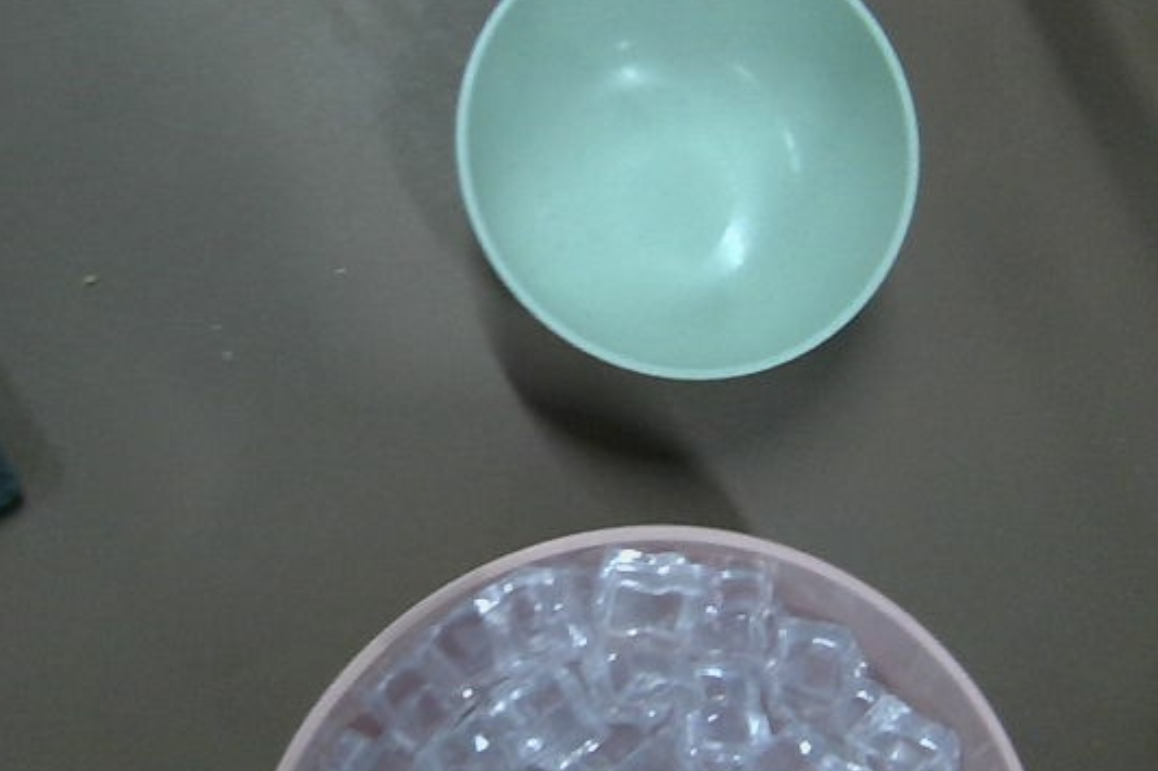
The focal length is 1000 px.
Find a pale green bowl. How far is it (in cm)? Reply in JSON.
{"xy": [689, 131], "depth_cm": 34.2}
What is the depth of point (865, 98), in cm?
30.7
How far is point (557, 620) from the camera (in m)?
0.265
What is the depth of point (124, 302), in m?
0.328
